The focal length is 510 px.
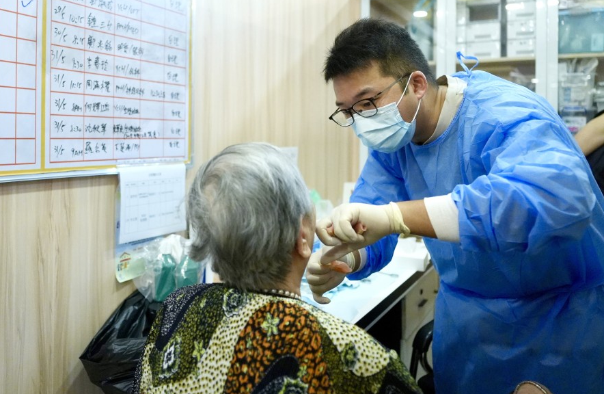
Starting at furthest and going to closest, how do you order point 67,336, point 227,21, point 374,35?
point 227,21, point 67,336, point 374,35

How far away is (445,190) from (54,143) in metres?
1.03

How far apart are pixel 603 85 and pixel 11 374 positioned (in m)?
3.01

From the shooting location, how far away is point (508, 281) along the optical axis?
1.24 meters

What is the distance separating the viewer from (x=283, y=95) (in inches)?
95.8

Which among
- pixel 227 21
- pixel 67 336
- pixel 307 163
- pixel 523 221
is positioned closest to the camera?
pixel 523 221

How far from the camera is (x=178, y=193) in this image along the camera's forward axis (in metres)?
1.76

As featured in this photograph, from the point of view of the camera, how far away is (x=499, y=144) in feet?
3.66

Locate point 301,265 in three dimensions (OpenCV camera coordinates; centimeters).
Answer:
(0, 13, 97)

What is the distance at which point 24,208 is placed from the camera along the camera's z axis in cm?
132

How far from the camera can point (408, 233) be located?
102cm

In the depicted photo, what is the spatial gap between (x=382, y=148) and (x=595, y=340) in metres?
0.70

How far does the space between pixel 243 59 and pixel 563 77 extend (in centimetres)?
181

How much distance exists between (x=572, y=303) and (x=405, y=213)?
532mm

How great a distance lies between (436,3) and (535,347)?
7.60 ft

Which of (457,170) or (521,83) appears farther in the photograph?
(521,83)

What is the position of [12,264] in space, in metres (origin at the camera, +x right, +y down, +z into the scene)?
(-0.73, 0.17, 1.30)

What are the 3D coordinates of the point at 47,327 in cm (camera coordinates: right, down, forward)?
(-69, 36, 141)

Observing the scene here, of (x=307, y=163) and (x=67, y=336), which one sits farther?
(x=307, y=163)

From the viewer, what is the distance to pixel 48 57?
1331 mm

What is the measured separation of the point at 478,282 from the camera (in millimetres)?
1287

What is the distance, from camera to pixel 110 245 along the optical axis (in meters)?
1.57

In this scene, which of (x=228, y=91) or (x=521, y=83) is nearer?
(x=228, y=91)
